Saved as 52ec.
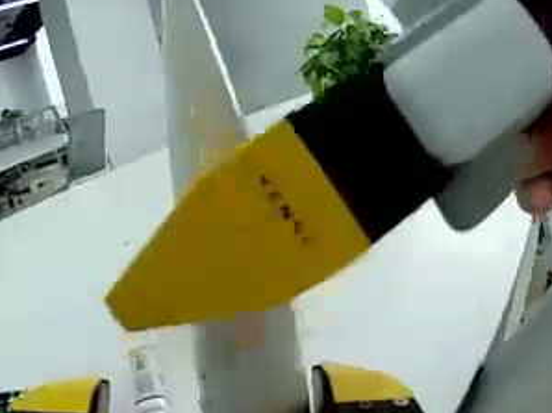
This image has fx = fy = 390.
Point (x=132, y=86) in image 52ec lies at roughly 2.896 meters from the camera.
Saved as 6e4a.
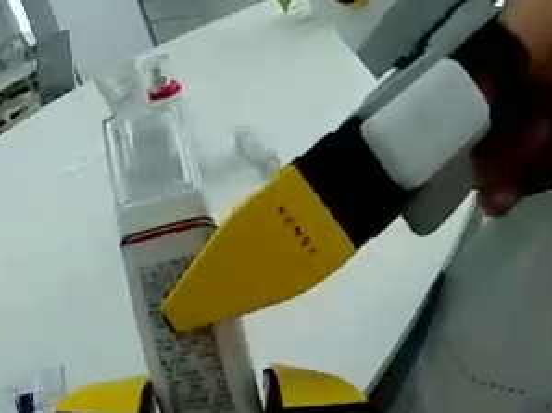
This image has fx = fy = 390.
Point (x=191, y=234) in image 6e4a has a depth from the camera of 0.104 meters.
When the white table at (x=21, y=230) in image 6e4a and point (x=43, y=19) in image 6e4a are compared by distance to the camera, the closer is the white table at (x=21, y=230) in image 6e4a.
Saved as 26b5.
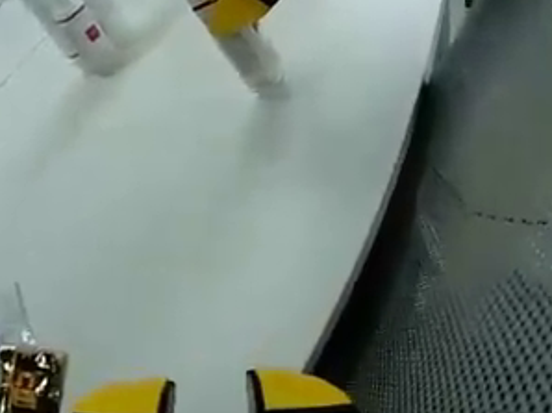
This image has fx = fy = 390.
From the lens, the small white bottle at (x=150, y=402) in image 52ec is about 0.302 meters away.
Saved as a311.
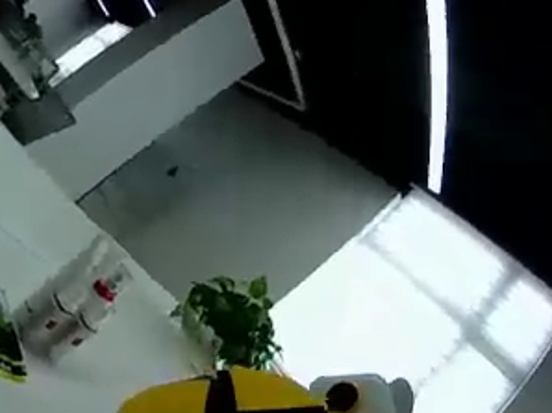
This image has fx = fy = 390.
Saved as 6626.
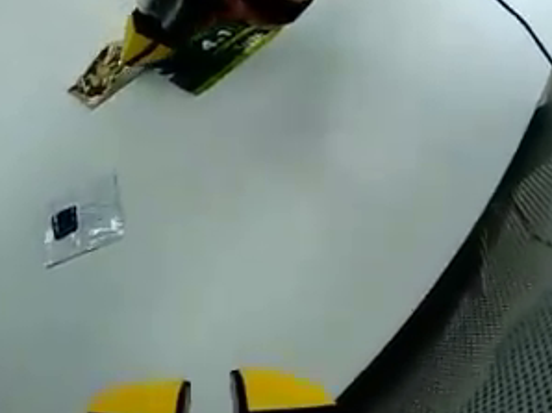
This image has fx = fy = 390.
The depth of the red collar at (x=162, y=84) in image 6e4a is 0.440 meters.
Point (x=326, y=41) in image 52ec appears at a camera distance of 1.116 meters.
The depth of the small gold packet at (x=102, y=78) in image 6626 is 0.348 meters.
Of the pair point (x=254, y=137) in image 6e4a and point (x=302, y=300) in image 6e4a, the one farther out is point (x=254, y=137) in image 6e4a.
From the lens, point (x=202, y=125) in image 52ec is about 0.076 meters away.
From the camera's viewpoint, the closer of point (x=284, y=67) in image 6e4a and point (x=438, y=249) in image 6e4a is point (x=438, y=249) in image 6e4a.
